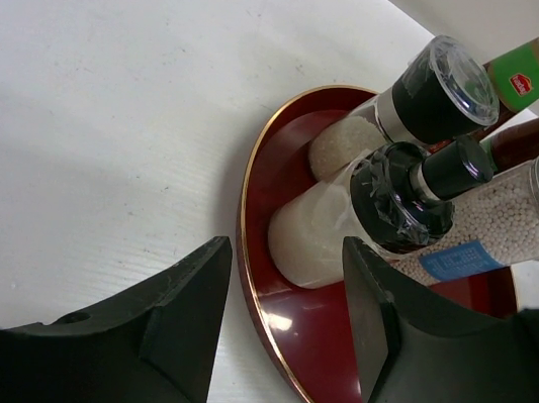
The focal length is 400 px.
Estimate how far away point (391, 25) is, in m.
0.500
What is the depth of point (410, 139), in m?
0.254
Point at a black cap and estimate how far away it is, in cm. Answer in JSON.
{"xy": [459, 168], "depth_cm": 17.5}
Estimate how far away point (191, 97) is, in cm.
28.4
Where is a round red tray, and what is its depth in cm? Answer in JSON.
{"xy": [301, 324], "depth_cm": 26.4}
